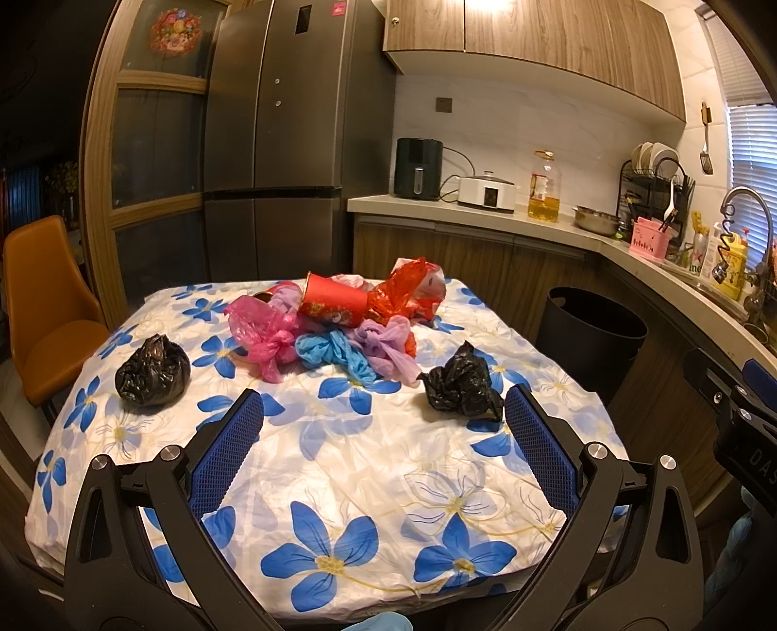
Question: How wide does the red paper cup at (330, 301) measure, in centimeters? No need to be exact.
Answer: 5 centimeters

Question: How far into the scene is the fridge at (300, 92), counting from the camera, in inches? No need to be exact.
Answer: 33 inches

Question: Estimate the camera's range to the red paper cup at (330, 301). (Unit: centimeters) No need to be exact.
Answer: 37 centimeters

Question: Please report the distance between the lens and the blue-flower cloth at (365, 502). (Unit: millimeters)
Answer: 219 millimeters

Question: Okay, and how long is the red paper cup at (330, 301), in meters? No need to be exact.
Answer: 0.08 meters

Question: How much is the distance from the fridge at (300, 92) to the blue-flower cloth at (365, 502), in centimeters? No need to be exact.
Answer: 118 centimeters

